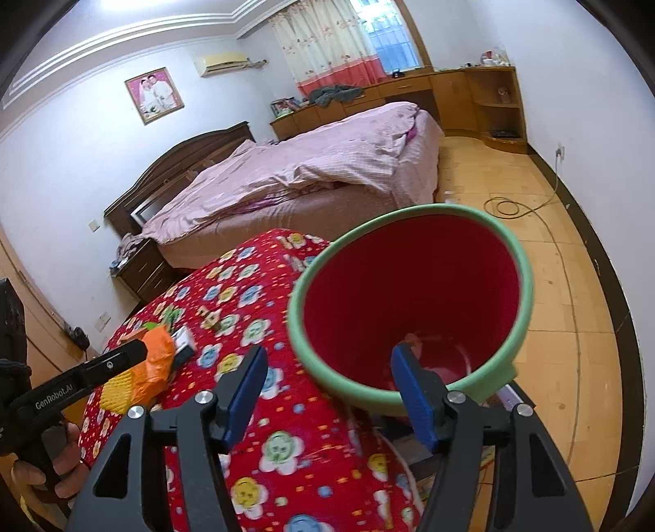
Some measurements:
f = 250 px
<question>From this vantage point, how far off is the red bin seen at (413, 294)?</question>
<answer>Roughly 14.7in</answer>
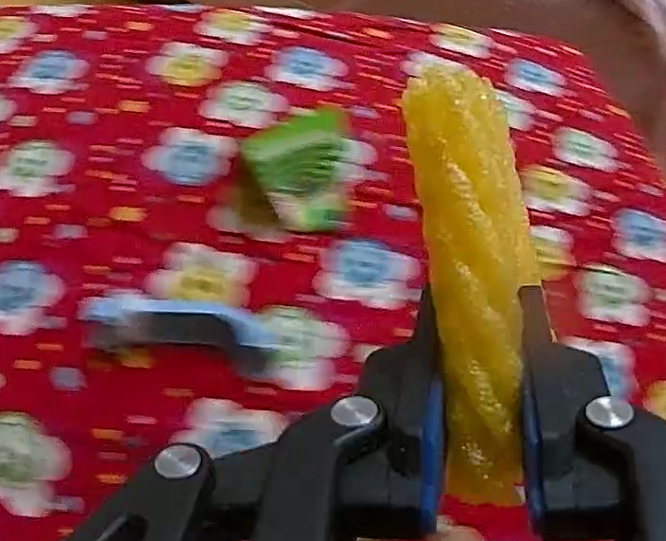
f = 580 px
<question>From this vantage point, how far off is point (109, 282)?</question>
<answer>Roughly 9.5in</answer>
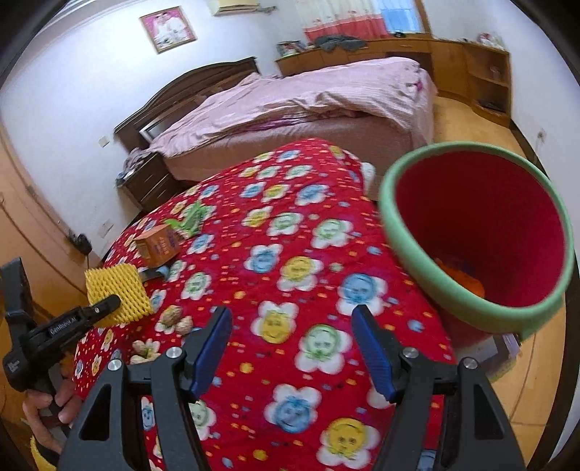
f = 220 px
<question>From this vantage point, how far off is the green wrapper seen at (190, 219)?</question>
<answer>Roughly 13.0in</answer>
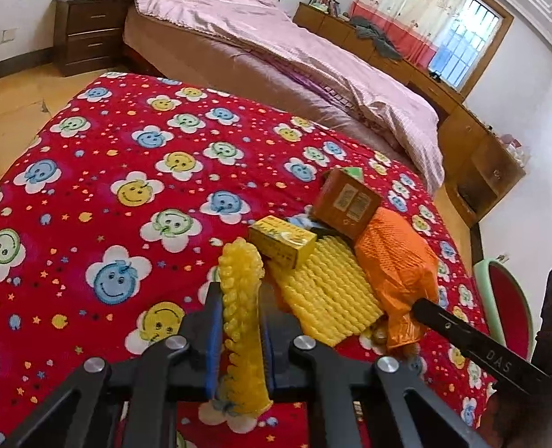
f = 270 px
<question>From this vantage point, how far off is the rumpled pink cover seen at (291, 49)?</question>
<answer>Roughly 38.1in</answer>
